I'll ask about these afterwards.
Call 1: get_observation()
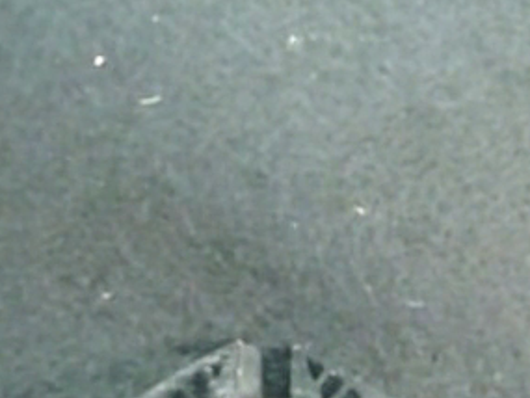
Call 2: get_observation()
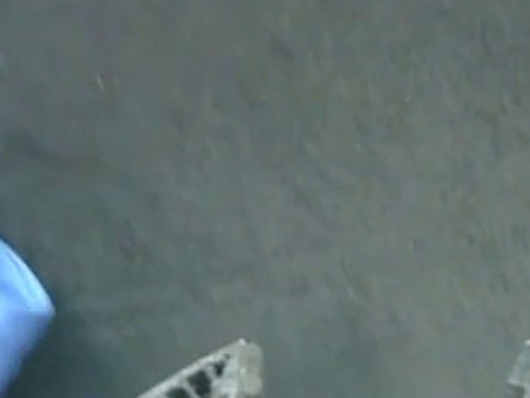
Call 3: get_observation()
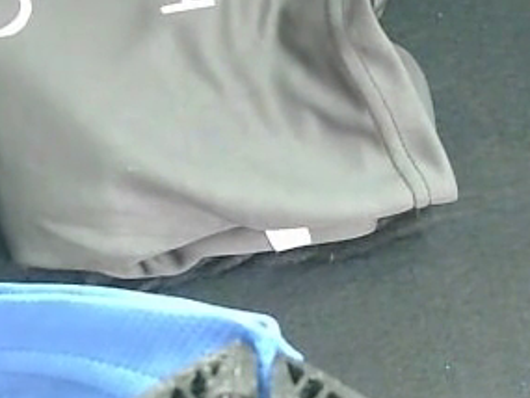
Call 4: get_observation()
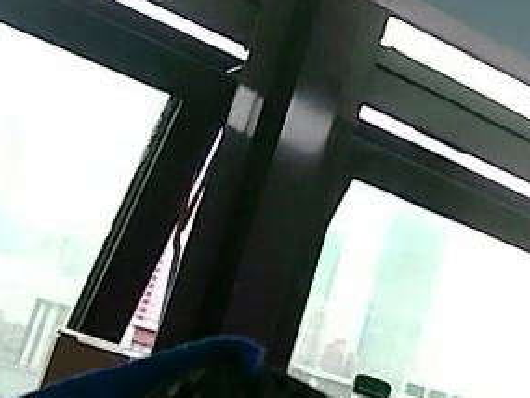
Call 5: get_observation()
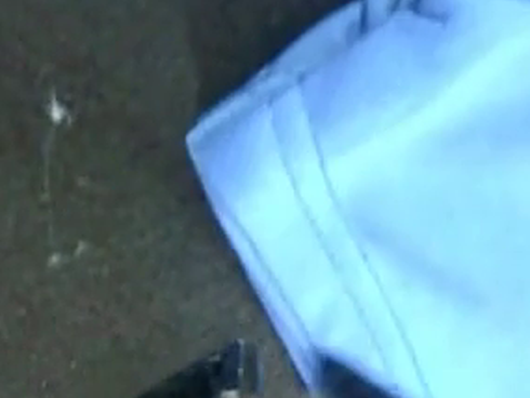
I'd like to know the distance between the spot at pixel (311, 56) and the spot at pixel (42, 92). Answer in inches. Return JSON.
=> {"estimate_in": 1.9}
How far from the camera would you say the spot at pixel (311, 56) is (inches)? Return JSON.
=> {"estimate_in": 5.2}
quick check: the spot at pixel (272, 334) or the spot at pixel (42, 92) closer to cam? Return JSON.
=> {"estimate": "spot at pixel (42, 92)"}
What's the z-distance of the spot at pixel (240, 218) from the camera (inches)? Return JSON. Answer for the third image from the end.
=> {"estimate_in": 11.9}
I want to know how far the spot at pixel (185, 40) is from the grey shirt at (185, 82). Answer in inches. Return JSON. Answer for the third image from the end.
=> {"estimate_in": 0.7}
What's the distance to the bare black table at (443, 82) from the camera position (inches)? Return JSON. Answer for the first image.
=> {"estimate_in": 6.0}
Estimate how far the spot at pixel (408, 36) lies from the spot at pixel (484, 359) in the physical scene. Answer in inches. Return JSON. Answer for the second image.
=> {"estimate_in": 3.4}
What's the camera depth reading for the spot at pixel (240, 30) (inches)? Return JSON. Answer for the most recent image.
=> {"estimate_in": 5.4}
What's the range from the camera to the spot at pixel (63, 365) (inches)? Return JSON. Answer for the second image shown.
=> {"estimate_in": 8.0}
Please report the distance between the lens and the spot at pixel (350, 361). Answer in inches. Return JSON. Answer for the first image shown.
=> {"estimate_in": 5.7}
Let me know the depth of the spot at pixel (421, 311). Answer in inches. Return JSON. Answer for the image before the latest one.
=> {"estimate_in": 39.6}
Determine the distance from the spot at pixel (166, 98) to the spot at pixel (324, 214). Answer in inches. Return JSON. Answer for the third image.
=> {"estimate_in": 2.8}
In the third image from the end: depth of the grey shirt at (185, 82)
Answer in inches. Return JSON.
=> {"estimate_in": 12.1}
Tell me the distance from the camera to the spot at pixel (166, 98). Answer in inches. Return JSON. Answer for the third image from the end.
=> {"estimate_in": 12.0}
